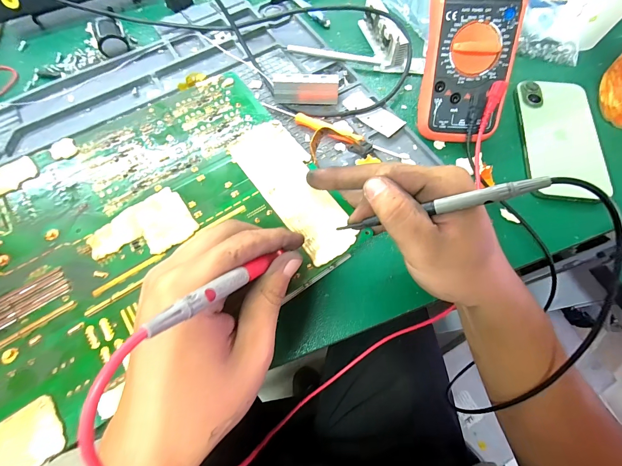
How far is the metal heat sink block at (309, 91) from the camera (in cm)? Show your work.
Edges: (272, 88), (338, 90)
True size across the line of sight ≈ 7.2 cm
Size in the image = √((338 - 272)² + (90 - 88)²) = 66 px
Focal length ≈ 300 px
Depth = focal length · true size / size in the image = 300 · 7.2 / 66 = 32.7 cm
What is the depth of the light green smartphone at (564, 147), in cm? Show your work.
Edges: (544, 81), (576, 199)
True size across the line of sight ≈ 12.5 cm
Size in the image = √((576 - 544)² + (199 - 81)²) = 122 px
Depth = focal length · true size / size in the image = 300 · 12.5 / 122 = 30.7 cm
